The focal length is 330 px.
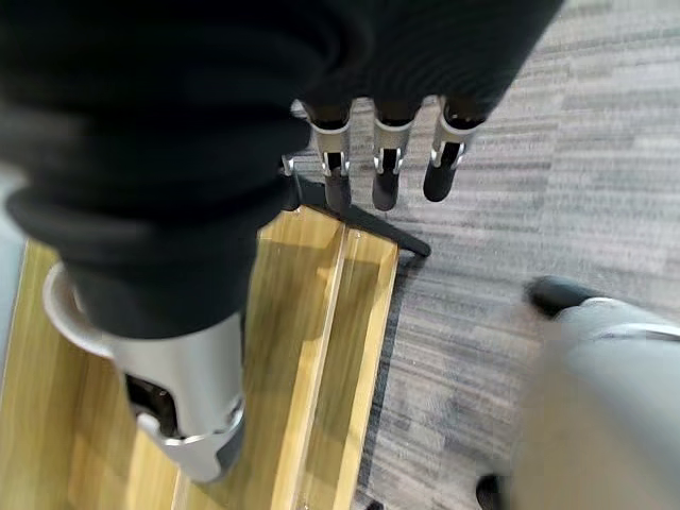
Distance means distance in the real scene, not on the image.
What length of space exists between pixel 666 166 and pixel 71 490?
880mm

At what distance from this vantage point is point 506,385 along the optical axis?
54.5 centimetres

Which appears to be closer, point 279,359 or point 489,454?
point 279,359

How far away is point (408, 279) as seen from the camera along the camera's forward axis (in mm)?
649

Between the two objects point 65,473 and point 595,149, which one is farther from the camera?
point 595,149

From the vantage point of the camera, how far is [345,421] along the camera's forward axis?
58.1 cm

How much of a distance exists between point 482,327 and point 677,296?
251mm

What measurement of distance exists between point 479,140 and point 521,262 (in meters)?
0.231

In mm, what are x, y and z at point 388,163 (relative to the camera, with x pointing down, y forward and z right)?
(-51, 158, 30)

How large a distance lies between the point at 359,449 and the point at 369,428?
9.4 centimetres

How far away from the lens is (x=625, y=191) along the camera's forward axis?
1.603ft

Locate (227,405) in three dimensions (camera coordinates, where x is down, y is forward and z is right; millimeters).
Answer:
(27, 66, -19)

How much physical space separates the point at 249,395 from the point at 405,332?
318 mm

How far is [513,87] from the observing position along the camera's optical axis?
0.581m

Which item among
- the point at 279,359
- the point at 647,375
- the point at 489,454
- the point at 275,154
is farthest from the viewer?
the point at 489,454

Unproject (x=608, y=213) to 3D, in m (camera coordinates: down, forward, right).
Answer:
(-0.086, 0.497, 0.421)

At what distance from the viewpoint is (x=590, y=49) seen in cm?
52.4

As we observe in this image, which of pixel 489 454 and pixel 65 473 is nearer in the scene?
pixel 65 473

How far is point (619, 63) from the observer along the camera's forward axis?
0.502 metres

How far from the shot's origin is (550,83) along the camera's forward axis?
1.803 feet

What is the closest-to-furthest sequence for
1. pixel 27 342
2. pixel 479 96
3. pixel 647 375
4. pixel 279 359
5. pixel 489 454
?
pixel 479 96, pixel 647 375, pixel 27 342, pixel 279 359, pixel 489 454

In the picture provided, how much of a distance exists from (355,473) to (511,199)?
0.539 metres

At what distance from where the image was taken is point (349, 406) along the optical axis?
580 millimetres
